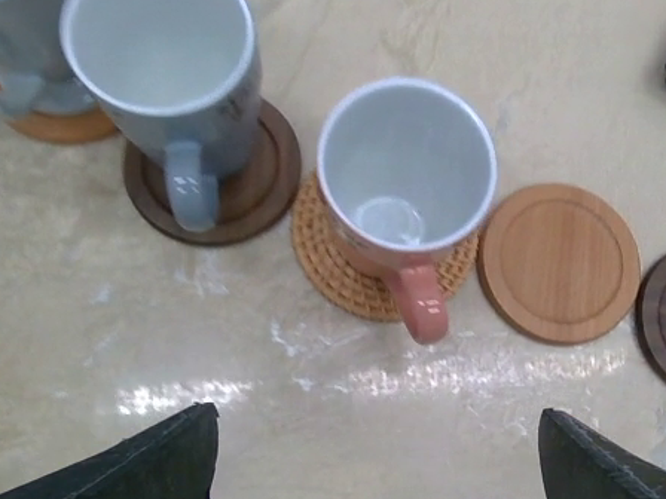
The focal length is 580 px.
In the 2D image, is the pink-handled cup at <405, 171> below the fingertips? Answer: no
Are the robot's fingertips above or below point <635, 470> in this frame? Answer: above
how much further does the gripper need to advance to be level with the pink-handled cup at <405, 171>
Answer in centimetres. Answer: 15.2
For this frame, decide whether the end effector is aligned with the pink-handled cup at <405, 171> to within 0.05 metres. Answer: yes
